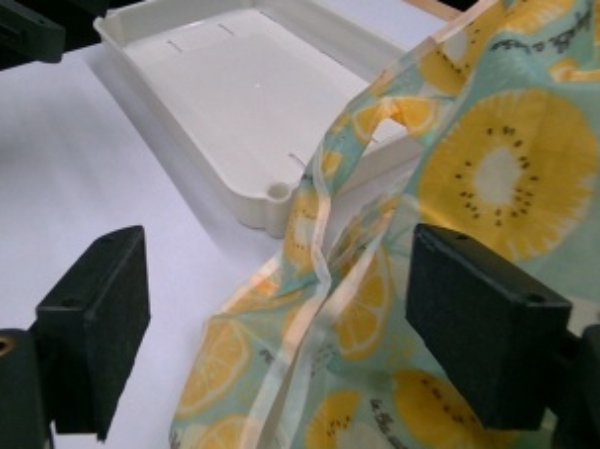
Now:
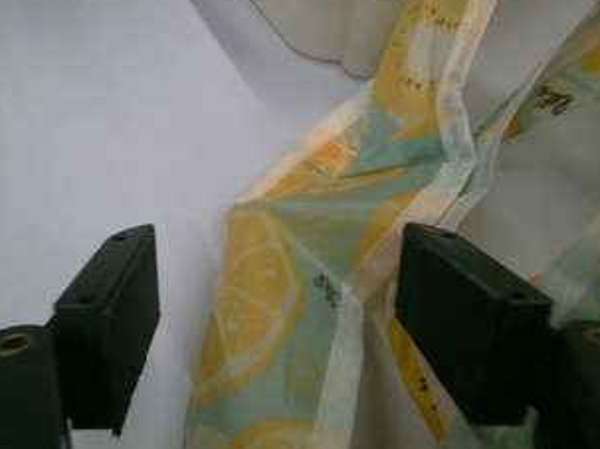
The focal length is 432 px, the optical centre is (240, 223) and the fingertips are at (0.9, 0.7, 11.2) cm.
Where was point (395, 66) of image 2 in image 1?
[291, 238]
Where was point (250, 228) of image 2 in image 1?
[224, 327]
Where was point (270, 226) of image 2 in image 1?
[235, 326]
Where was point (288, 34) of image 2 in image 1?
[236, 214]
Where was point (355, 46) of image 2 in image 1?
[271, 223]
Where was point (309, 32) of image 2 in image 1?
[247, 214]
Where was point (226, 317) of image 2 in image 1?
[209, 372]
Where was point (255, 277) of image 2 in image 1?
[225, 351]
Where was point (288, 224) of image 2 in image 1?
[245, 324]
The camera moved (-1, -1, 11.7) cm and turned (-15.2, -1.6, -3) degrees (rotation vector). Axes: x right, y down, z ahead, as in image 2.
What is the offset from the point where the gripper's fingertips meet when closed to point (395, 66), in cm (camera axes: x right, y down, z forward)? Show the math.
In image 1: (291, 238)
Lens distortion: small
Without the rotation = (291, 238) rotated by (15.2, 1.6, 3) degrees = (307, 125)
Shift in x = 307 − 395 = -88 px
Pixels from centre = 307 − 240 = 67 px
Depth = (focal length × move right − pixels from centre × move ahead) ÷ shift = (432 × (-1) − 67 × 11.7) ÷ (-88) = (-432 − 783.9) ÷ (-88) = -1215.9 ÷ (-88) = 13.8 cm
Right of the camera = (x − centre x) × depth ÷ focal length = (395 − 240) × 13.8 ÷ 432 = 5.0 cm
Down from the camera = (y − centre y) × depth ÷ focal length = (66 − 223) × 13.8 ÷ 432 = -5.0 cm
Offset = (right, down, depth) − fingertips = (5.0, -5.0, 13.8) − (0.9, 0.7, 11.2) = (4.1, -5.7, 2.6) cm
Between the fingers? no
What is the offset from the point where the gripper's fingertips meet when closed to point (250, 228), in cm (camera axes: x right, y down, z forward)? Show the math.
In image 1: (224, 327)
Lens distortion: small, but there's too little parallax to triangulate reliably
Depth ≈ 11.5 cm
Right of the camera = (x − centre x) × depth ÷ focal length = (250 − 240) × 11.5 ÷ 432 = 0.3 cm
Down from the camera = (y − centre y) × depth ÷ focal length = (228 − 223) × 11.5 ÷ 432 = 0.1 cm
Offset = (right, down, depth) − fingertips = (0.3, 0.1, 11.5) − (0.9, 0.7, 11.2) = (-0.6, -0.6, 0.3) cm
Between the fingers? yes
